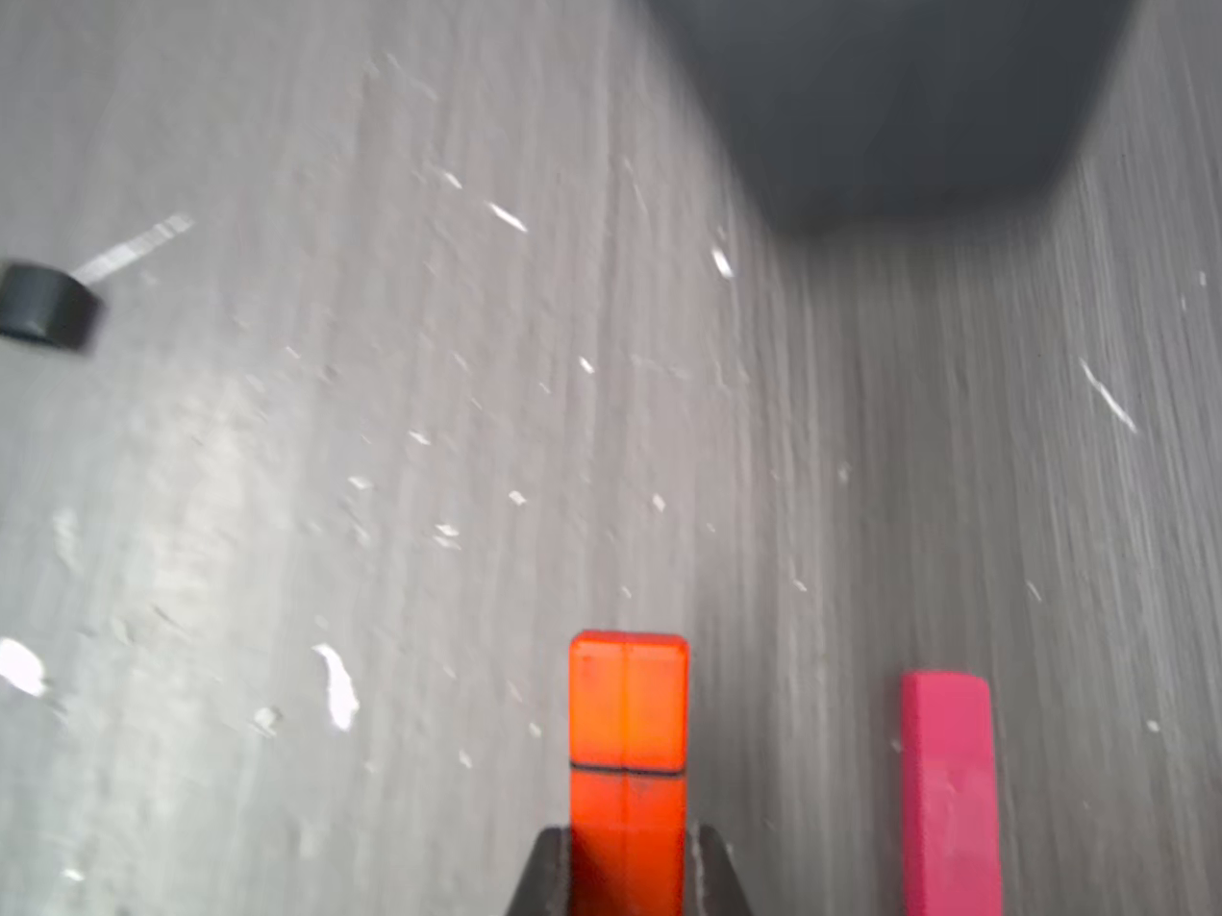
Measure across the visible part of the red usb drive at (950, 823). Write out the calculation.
Actual size ≈ 2.0 cm
Edges: (904, 825), (998, 822)
Size in pixels = √((998 - 904)² + (825 - 822)²) = 94 px
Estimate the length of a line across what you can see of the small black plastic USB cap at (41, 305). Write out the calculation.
Actual size ≈ 1.6 cm
Edges: (30, 342), (54, 269)
Size in pixels = √((54 - 30)² + (342 - 269)²) = 77 px
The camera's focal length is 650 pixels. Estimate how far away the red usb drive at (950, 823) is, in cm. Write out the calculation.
Distance from the camera = focal length · actual size / size in pixels = 650 · 2.0 / 94 = 13.8 cm
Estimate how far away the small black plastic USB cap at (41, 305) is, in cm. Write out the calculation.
Distance from the camera = focal length · actual size / size in pixels = 650 · 1.6 / 77 = 13.5 cm
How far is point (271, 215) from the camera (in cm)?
15.9
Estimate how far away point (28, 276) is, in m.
0.140
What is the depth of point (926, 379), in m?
0.177
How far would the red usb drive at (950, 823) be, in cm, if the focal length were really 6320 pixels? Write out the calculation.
Distance from the camera = focal length · actual size / size in pixels = 6320 · 2.0 / 94 = 134.5 cm
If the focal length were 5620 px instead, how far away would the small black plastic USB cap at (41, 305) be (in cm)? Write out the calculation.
Distance from the camera = focal length · actual size / size in pixels = 5620 · 1.6 / 77 = 116.8 cm
